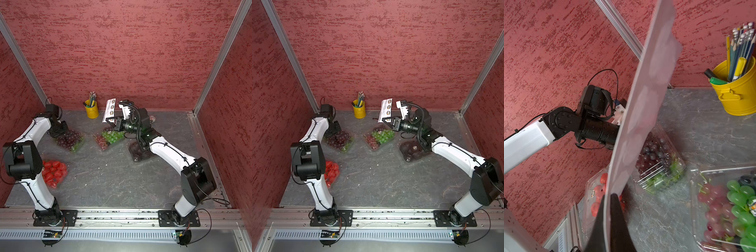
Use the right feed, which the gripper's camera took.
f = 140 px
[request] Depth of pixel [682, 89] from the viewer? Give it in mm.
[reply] 671mm from the camera.
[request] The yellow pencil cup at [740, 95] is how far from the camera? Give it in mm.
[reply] About 386mm from the camera.
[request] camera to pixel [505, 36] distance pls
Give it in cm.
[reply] The depth is 42.8cm.
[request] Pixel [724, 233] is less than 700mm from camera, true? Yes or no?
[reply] Yes.
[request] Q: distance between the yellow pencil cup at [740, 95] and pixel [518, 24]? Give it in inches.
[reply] Around 28.0in, point to point.
